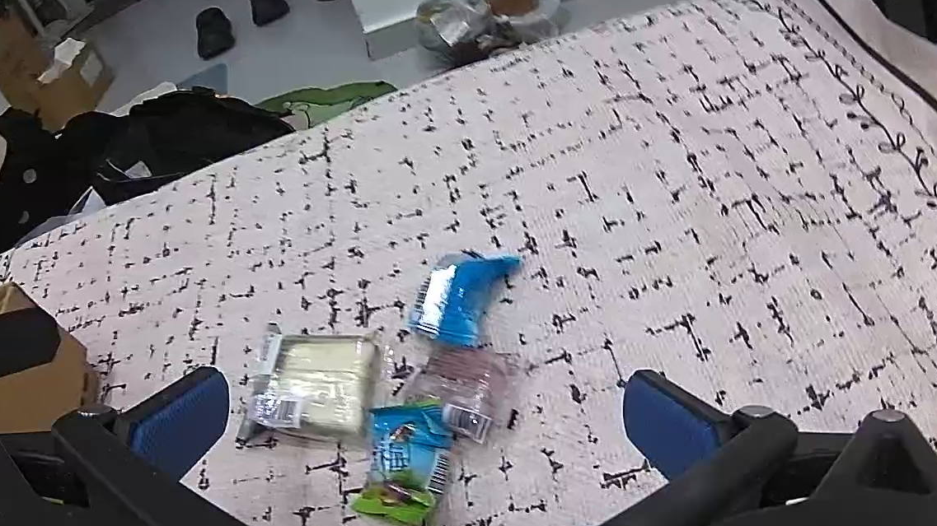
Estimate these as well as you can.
Quick check: width of the blue pack at x=461, y=296?
~3.4 cm
How far is the blue-green pack at x=404, y=465 from the blue pack at x=461, y=296?
~8.6 cm
Estimate the actual length of the blue pack at x=461, y=296.
~4.9 cm
Depth estimate for the blue pack at x=461, y=296, please.
~29.6 cm
